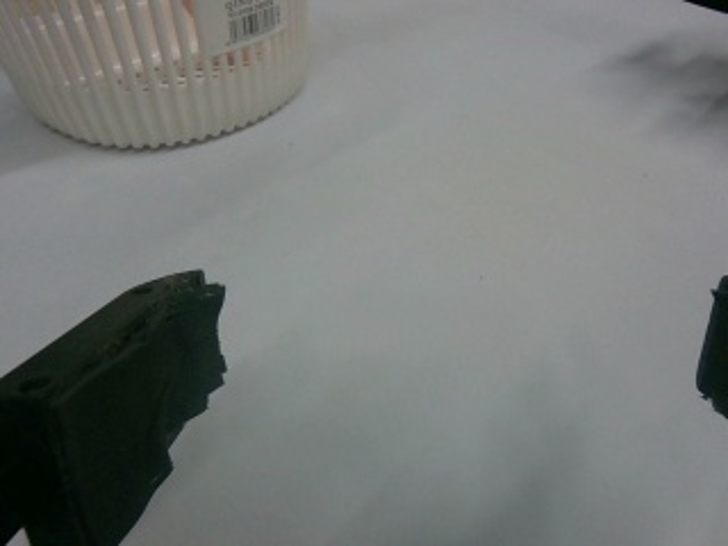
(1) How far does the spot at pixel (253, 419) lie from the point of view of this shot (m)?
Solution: 0.155 meters
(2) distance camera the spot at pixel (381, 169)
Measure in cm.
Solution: 24.8 centimeters
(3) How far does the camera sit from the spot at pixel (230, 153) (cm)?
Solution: 25.1 centimeters
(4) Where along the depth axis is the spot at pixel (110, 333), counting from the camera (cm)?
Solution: 7.0 centimeters
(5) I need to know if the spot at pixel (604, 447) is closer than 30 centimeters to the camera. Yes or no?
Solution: yes
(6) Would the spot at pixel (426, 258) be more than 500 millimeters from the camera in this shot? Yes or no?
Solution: no
